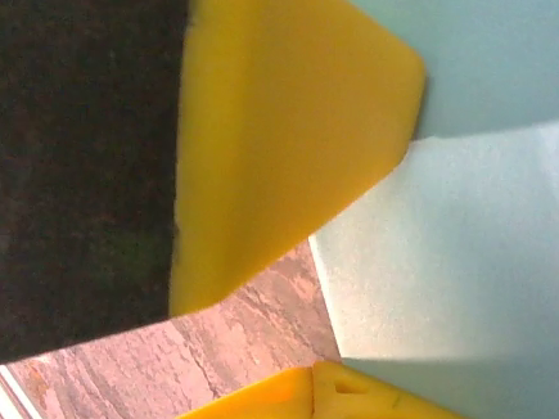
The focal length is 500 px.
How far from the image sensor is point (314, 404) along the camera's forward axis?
0.248ft

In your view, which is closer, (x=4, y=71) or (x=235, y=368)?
(x=4, y=71)

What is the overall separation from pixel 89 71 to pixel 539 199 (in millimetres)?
53

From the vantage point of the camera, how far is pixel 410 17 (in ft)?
0.218

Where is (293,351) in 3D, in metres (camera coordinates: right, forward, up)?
(0.003, 0.098, -0.028)

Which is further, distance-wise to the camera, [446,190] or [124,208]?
[446,190]

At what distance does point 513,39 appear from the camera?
0.059m

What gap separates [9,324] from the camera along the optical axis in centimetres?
4.7

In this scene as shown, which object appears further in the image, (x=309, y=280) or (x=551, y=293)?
(x=309, y=280)

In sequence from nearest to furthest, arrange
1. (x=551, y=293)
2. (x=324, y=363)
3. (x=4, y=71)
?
(x=4, y=71) < (x=551, y=293) < (x=324, y=363)

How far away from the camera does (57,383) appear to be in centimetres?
18.4

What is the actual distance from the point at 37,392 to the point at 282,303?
14.9cm

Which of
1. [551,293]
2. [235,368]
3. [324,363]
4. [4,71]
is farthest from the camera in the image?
[235,368]

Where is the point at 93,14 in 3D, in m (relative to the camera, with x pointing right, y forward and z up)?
(-0.013, 0.037, 0.014)

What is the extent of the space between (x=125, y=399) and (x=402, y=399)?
10.3 cm

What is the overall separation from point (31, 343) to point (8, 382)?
0.684 feet

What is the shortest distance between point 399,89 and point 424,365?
4.5cm

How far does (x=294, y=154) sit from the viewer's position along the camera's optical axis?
0.050 meters

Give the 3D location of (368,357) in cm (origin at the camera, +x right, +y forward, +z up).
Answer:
(1.5, 8.6, -2.6)

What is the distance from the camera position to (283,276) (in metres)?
0.095

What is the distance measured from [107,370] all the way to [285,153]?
13.0 cm

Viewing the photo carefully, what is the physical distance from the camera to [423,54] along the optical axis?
0.067 meters

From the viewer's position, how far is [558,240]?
0.061 metres
